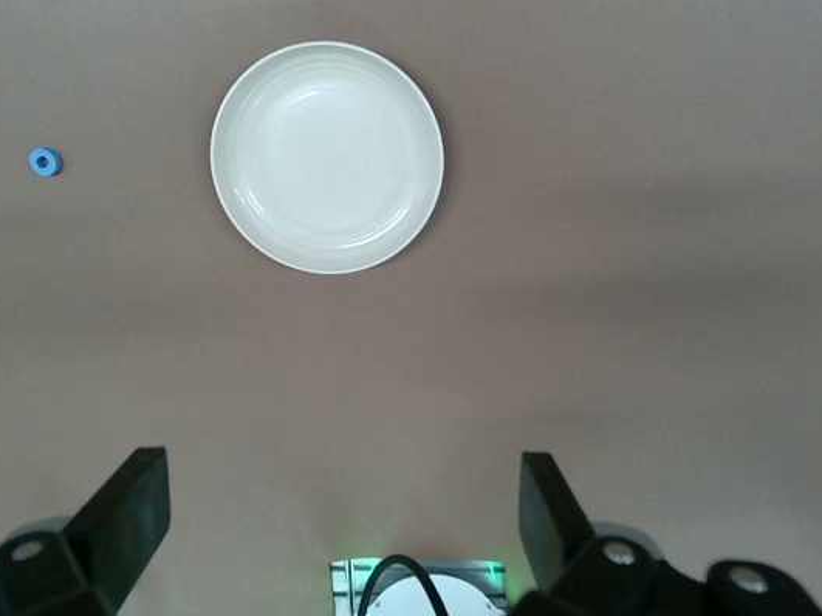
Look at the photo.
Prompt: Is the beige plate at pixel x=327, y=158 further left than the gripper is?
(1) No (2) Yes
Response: (2) Yes

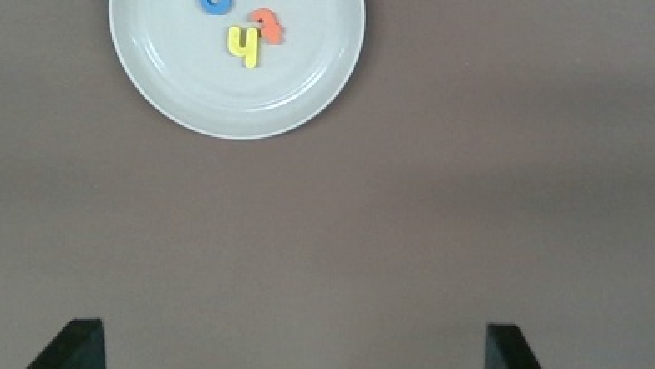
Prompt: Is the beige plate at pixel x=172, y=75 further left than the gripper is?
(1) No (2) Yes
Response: (2) Yes

